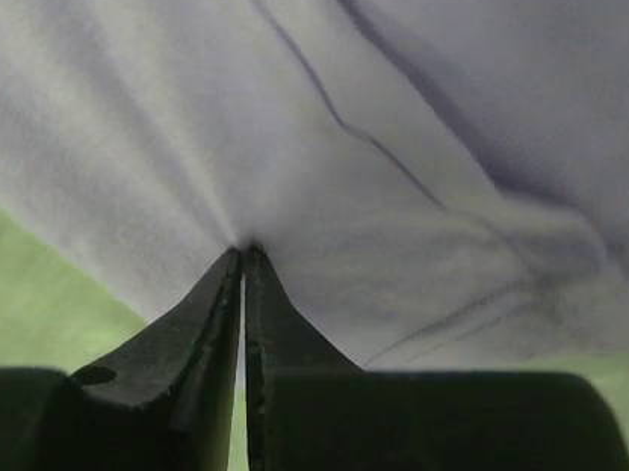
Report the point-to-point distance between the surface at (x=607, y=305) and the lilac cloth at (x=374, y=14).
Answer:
8.8 centimetres
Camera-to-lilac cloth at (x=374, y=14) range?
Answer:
10.0 centimetres
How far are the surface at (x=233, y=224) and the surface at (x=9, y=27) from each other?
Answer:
6.4 centimetres
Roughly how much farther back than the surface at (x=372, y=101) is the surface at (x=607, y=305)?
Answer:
2.9 centimetres
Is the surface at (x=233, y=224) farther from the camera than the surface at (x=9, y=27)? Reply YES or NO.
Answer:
YES
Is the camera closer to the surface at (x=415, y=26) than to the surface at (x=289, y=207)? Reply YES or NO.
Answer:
YES
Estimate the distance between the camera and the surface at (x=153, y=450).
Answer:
5.1 centimetres
